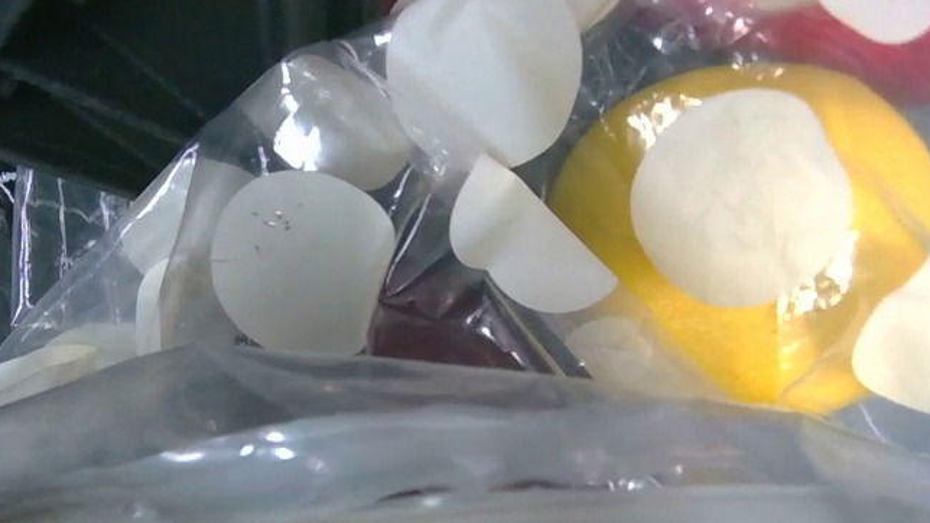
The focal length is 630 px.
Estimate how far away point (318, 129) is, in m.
0.094
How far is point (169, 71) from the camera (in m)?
0.098
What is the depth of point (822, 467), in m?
0.088
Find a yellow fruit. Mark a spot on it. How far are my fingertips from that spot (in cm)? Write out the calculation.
Where the fingertips would meet: at (417, 430), depth ≈ 14.9 cm
Yellow fruit: at (770, 350), depth ≈ 10.5 cm
Ahead = object depth - fingertip depth = 10.5 - 14.9 = -4.4 cm
Right of the fingertips ≈ 6.0 cm
Down from the fingertips ≈ -1.9 cm
Total distance = √(ahead² + right² + down²) = √((-4.4)² + 6.0² + (-1.9)²) = 7.7 cm
